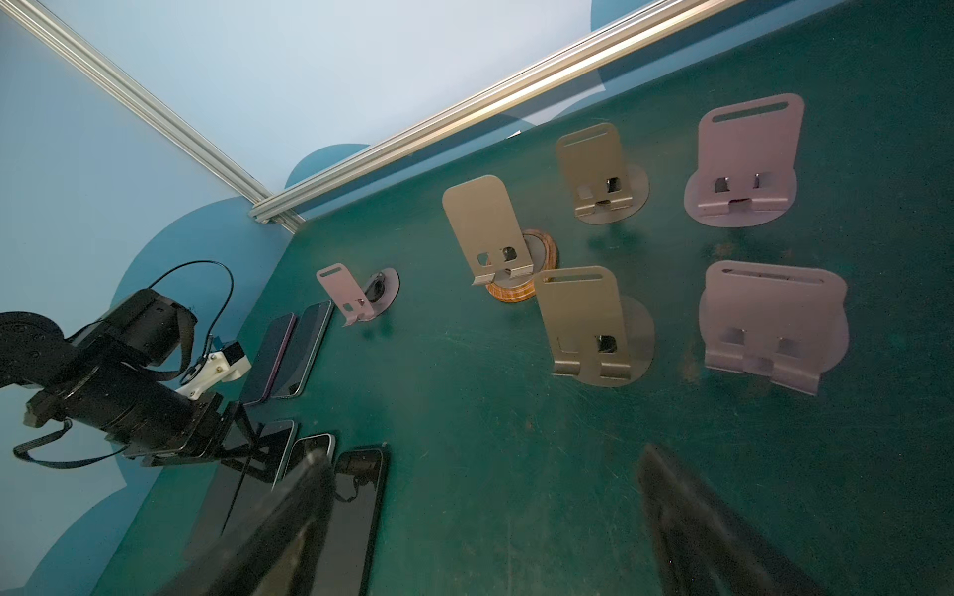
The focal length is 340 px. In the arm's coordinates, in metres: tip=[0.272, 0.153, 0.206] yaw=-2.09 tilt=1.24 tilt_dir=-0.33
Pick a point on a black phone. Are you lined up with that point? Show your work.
Black phone: at (343, 567)
Going straight down, the gripper lands at: (621, 534)
Gap right in the picture ≈ -0.250 m
Gap up in the picture ≈ -0.010 m
Picture right, in the arm's axes = (cos(yaw), sin(yaw)) = (cos(-2.09), sin(-2.09)) = (-0.496, -0.868)
Picture up, in the arm's axes = (-sin(yaw), cos(yaw)) = (0.868, -0.496)
Move = gap right × picture right + gap up × picture up = -0.250 × (-0.496, -0.868) + (-0.010) × (0.868, -0.496) = (0.115, 0.222) m
Target = tip + move = (0.272, 0.153) + (0.115, 0.222) = (0.387, 0.375) m
Distance to move = √(0.115² + 0.222²) = 0.250 m
Lined up (within 0.02 m)? 0.250 ≥ 0.02, so no
